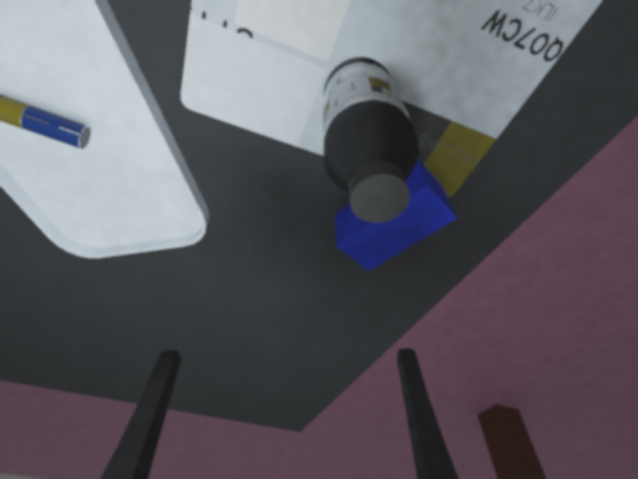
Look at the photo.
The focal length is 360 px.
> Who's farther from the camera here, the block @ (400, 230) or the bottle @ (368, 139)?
The block
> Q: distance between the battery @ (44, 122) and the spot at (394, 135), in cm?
27.9 cm
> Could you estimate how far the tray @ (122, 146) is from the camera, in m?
0.318 m
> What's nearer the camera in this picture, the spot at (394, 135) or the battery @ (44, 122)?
The spot at (394, 135)
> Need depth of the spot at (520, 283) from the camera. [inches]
56.8 in
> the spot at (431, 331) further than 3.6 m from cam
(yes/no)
No
